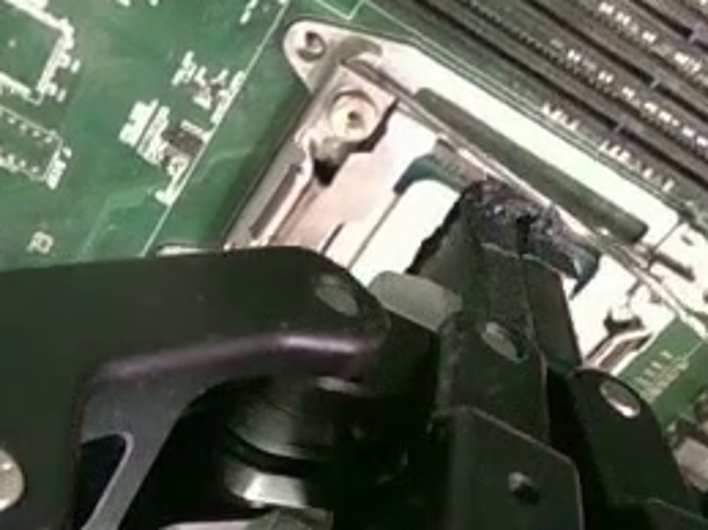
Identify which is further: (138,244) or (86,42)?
(138,244)

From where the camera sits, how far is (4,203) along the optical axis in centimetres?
22.1

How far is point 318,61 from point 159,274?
10.4cm

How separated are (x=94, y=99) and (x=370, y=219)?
0.056 m

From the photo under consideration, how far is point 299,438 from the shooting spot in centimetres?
10.8

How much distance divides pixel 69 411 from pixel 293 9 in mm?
127

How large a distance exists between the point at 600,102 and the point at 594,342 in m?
0.051

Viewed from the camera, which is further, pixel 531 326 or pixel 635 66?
pixel 635 66

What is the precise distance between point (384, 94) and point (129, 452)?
0.372 ft

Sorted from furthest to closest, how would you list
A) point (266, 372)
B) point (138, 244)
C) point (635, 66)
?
point (138, 244) > point (635, 66) > point (266, 372)

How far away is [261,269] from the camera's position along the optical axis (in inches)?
4.27

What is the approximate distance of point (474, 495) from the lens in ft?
0.284

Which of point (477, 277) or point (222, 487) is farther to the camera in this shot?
point (477, 277)

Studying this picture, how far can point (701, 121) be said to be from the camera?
19.3 cm

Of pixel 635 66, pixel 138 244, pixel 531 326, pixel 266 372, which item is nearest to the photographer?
pixel 266 372

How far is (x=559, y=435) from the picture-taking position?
0.117m

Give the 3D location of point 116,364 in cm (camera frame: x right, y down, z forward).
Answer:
(-1.9, 0.8, 8.7)

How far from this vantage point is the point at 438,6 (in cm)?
18.5

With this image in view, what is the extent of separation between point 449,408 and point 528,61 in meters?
0.103

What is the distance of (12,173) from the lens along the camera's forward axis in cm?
21.7

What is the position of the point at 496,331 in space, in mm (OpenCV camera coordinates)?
(16, 8, 123)

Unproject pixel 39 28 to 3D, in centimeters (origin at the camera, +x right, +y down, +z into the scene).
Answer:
(-5.6, -4.2, 20.0)

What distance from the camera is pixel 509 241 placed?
14.7 centimetres
